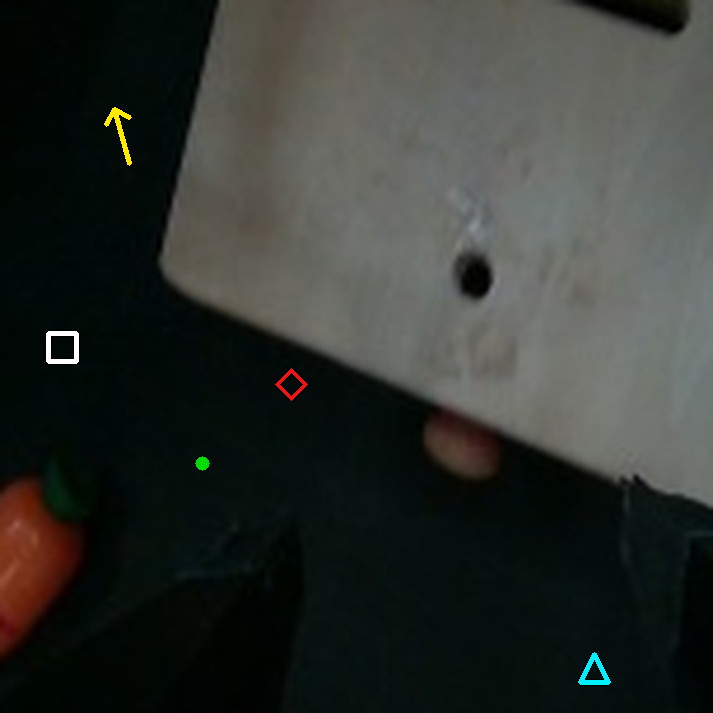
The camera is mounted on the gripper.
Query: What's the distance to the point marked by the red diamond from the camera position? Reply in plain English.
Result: Relative to the camera, the point marked by the red diamond sits at a depth of 27.5 centimetres.
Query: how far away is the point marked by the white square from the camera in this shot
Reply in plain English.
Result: Relative to the camera, the point marked by the white square sits at a depth of 30.2 centimetres.
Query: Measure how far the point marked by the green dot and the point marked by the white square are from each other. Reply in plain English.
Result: The real-world distance between the point marked by the green dot and the point marked by the white square is approximately 6.9 centimetres.
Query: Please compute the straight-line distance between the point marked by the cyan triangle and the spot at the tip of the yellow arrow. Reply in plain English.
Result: The distance separating the point marked by the cyan triangle and the spot at the tip of the yellow arrow is roughly 24.1 centimetres.
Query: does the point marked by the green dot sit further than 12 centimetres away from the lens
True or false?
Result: true
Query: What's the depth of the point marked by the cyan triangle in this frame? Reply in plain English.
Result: In this image, the depth of the point marked by the cyan triangle is roughly 23.9 centimetres.
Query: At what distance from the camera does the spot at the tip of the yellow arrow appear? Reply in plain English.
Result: The spot at the tip of the yellow arrow lies at roughly 30.4 centimetres from the camera.
